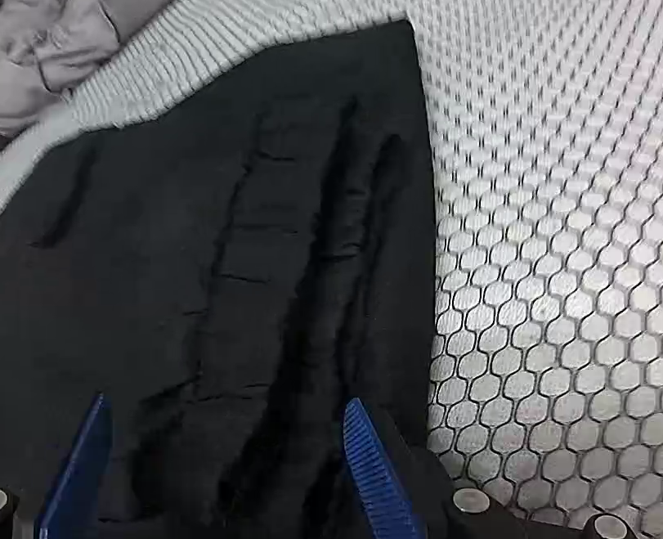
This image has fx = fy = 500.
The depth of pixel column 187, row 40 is 41.3 cm.
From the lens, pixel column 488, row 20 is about 23.8 cm away.
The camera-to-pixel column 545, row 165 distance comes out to 18.5 cm.
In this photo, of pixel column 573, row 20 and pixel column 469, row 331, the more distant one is pixel column 573, row 20.
